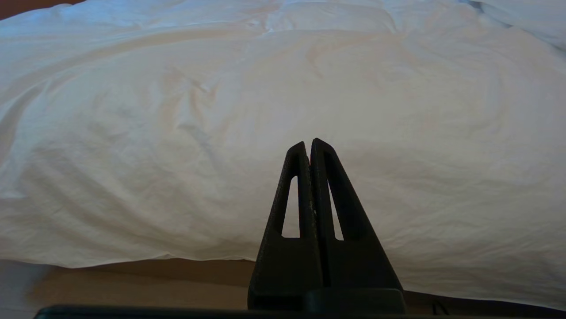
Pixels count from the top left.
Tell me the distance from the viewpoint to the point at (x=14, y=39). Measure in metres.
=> About 0.570 metres.
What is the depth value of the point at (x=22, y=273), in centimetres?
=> Close to 84.0 centimetres.
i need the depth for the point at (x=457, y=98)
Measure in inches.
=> The camera is 14.8 inches from the point at (x=457, y=98).
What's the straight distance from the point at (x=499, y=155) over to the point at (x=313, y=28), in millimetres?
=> Looks like 490 millimetres.
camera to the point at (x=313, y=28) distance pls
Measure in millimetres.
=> 670 millimetres from the camera.
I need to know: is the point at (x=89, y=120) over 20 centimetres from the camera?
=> Yes
